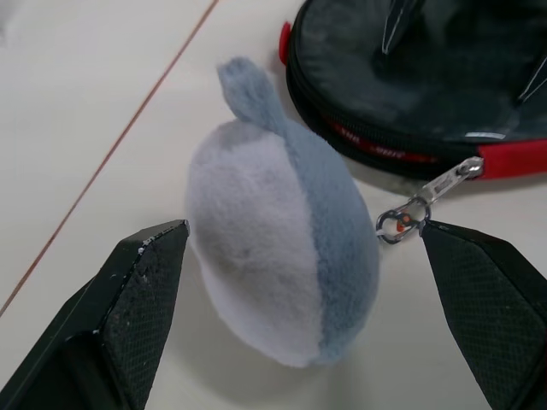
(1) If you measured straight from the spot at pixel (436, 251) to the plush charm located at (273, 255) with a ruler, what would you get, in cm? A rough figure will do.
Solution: about 4 cm
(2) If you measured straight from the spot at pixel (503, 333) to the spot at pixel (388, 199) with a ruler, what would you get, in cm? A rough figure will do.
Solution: about 10 cm
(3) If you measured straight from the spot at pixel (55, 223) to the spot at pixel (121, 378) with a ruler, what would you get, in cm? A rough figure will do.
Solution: about 16 cm
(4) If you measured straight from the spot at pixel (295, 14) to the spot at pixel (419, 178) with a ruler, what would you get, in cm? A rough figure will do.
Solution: about 15 cm
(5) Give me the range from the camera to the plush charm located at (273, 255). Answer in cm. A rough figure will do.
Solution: about 9 cm
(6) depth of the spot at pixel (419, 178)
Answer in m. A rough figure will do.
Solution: about 0.16 m
